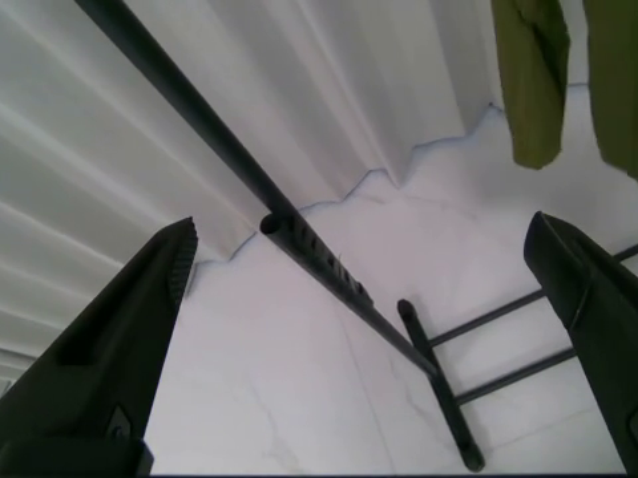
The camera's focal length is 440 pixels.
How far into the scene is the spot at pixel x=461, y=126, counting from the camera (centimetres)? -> 120.6 centimetres
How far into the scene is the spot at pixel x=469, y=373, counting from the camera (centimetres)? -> 96.6 centimetres
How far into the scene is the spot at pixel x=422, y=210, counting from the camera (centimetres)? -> 121.3 centimetres
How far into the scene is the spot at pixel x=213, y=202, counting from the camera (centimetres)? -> 121.9 centimetres
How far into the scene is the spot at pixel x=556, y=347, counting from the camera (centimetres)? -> 91.7 centimetres
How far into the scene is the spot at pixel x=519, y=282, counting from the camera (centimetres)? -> 101.1 centimetres
